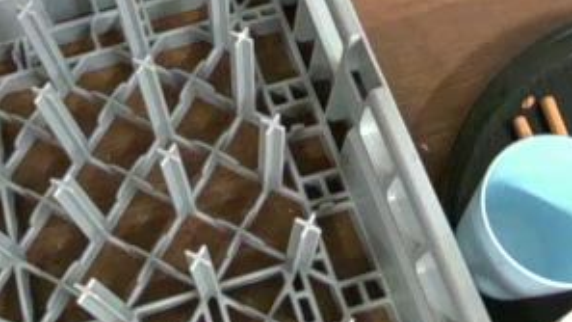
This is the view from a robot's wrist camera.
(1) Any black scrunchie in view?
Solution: No
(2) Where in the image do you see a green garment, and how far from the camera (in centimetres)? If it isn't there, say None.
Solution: None
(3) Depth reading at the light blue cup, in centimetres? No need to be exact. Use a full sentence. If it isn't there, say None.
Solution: The distance between the camera and the light blue cup comes out to 35cm.
